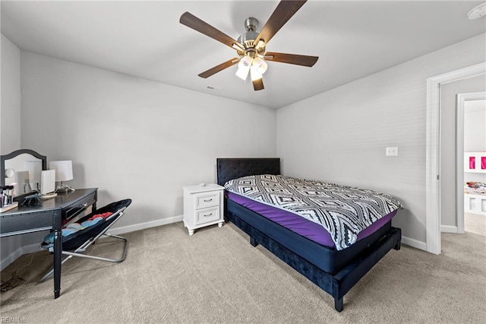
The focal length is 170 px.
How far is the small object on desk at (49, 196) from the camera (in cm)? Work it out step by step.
Opposite edges: (40, 197), (57, 194)
Physical size ~ 18.6 cm
Apparent size = sqrt((57 - 40)**2 + (197 - 194)**2) = 17 px
Depth = focal length * physical size / apparent size = 170 * 18.6 / 17 = 186.0 cm
